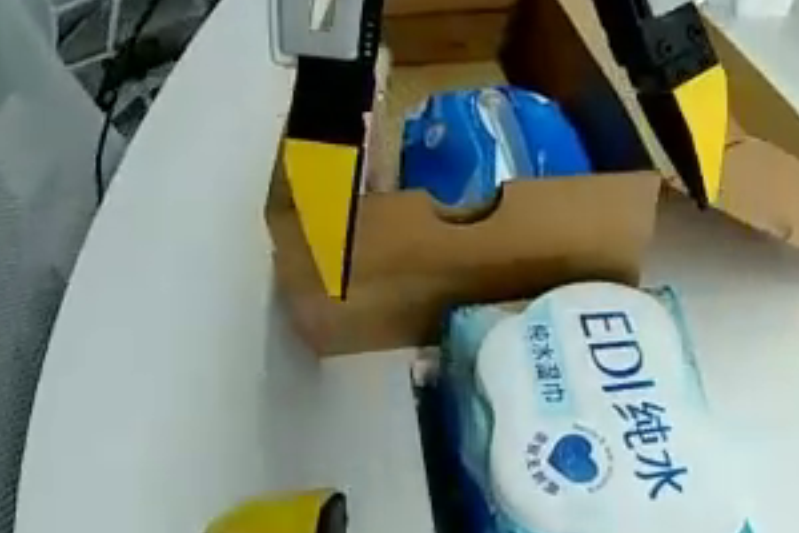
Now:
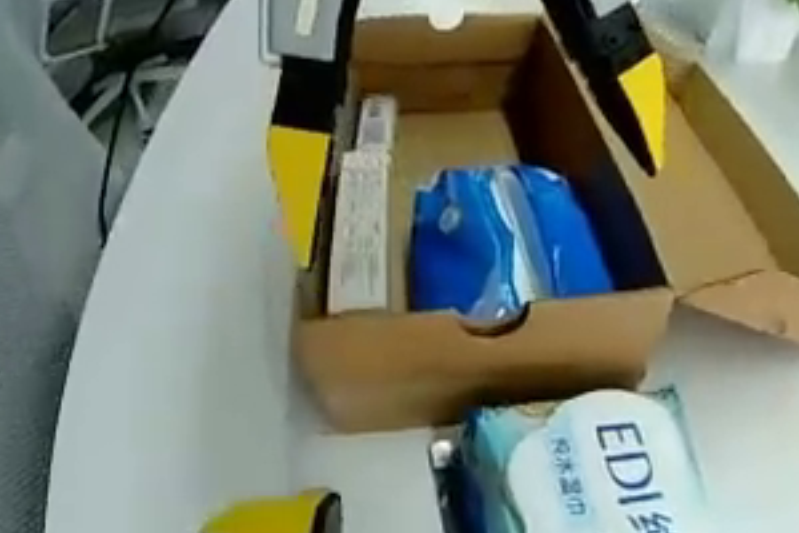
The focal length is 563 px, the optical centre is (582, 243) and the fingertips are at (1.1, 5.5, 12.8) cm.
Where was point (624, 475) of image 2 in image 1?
[610, 363]
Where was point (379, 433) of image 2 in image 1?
[358, 353]
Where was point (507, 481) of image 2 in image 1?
[477, 368]
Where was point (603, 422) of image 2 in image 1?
[588, 310]
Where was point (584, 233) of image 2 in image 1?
[572, 142]
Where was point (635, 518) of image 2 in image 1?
[621, 407]
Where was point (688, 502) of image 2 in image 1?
[684, 395]
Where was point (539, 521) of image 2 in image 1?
[509, 406]
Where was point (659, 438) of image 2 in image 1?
[651, 328]
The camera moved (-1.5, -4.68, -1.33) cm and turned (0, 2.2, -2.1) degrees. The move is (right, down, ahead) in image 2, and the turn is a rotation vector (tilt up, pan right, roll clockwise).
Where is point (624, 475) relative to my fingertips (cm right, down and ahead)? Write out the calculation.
Same point in image 1: (610, 363)
Lens distortion: too large to triangulate
Estimated depth: about 19.5 cm
Right of the camera: about 1.6 cm
Down from the camera: about 8.6 cm
From the fingertips = (right, down, depth) - fingertips = (1.6, 8.6, 19.5) - (1.1, 5.5, 12.8) = (0.5, 3.1, 6.7) cm
Between the fingers? no
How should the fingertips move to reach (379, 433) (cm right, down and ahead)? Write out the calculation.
Same point in image 1: (358, 353)
Lens distortion: too large to triangulate
Estimated depth: about 25.5 cm
Right of the camera: about -10.0 cm
Down from the camera: about 9.4 cm
From the fingertips = (right, down, depth) - fingertips = (-10.0, 9.4, 25.5) - (1.1, 5.5, 12.8) = (-11.1, 3.9, 12.7) cm
Between the fingers? no
